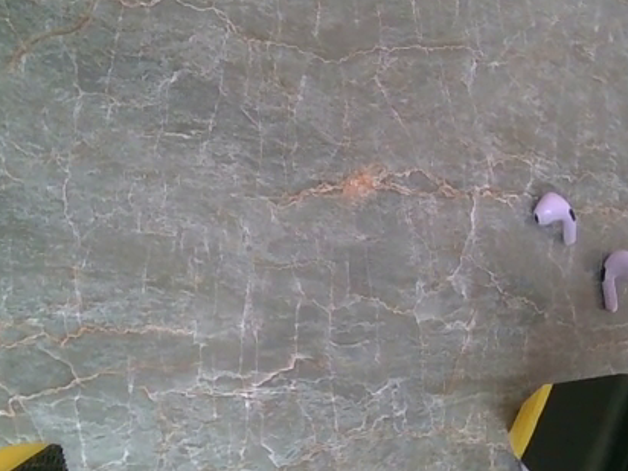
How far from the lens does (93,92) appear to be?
0.646 feet

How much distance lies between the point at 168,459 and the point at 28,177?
0.339 feet

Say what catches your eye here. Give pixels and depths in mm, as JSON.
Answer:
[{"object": "purple earbuds", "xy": [555, 214], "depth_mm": 278}]

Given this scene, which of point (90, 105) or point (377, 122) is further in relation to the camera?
point (377, 122)

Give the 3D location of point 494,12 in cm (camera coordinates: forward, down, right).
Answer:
(27.5, -10.3, 8.4)

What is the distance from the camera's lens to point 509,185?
0.280 metres

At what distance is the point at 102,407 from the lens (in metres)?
0.198

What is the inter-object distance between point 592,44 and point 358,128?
0.154 m

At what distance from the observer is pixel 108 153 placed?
0.653 feet

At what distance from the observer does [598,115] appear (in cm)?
30.9

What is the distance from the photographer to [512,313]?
0.923 ft

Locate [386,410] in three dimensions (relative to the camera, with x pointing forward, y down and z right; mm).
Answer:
(248, 74, 31)

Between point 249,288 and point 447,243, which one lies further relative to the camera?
point 447,243

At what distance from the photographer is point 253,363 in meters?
0.221

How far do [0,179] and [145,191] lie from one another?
0.138 feet

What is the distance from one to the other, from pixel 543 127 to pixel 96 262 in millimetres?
214

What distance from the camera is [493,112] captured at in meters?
0.275

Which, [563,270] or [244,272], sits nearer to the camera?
[244,272]
